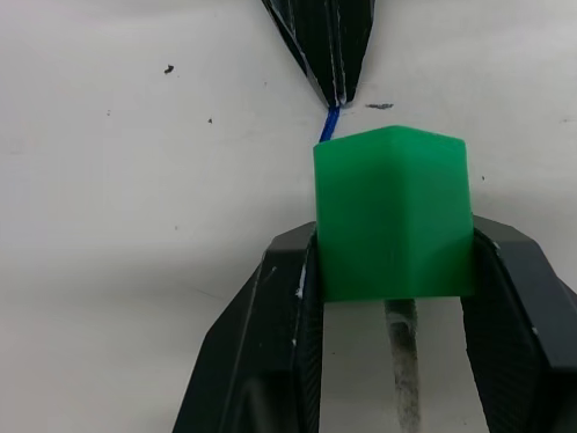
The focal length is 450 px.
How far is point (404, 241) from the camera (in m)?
0.07
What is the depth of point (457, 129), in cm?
10.3
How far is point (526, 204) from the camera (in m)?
0.10
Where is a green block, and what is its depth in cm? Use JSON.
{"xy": [394, 213], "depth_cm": 7.6}
